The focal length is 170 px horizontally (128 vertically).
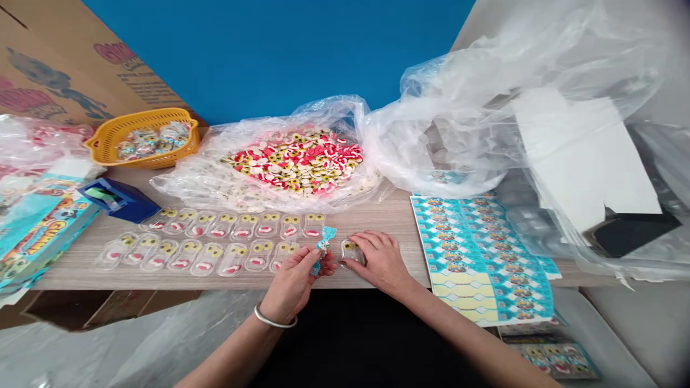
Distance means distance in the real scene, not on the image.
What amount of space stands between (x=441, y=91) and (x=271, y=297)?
23.54 inches

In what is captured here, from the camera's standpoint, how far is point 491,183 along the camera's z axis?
0.379 meters

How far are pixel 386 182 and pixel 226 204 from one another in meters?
0.405

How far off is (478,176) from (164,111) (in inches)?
34.70

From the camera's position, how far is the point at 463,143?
41.7 centimetres

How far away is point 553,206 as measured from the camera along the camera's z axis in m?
0.295

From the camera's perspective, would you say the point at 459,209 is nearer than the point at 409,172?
No

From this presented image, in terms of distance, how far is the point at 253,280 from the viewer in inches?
13.17

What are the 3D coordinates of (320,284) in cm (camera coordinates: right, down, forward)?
(-4.8, 23.6, 33.1)

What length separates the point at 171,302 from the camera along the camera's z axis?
834 mm

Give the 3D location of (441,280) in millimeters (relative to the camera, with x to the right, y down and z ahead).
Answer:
(190, 227, 340)

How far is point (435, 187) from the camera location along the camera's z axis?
1.200 ft

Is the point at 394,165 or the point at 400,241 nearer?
the point at 394,165

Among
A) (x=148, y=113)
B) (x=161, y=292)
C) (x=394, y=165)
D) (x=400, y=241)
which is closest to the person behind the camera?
(x=394, y=165)

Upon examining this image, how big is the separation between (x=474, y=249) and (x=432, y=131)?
1.377 feet

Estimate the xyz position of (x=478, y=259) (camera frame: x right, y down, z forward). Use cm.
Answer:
(28.0, 18.3, 36.4)

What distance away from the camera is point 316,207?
14.62 inches

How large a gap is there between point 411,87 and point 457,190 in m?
0.319

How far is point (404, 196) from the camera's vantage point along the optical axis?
441mm

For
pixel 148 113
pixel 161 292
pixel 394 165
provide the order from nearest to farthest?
pixel 394 165
pixel 148 113
pixel 161 292

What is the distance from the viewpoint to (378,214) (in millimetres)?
417

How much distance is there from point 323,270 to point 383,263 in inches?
4.40

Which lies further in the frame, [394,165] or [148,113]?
[148,113]
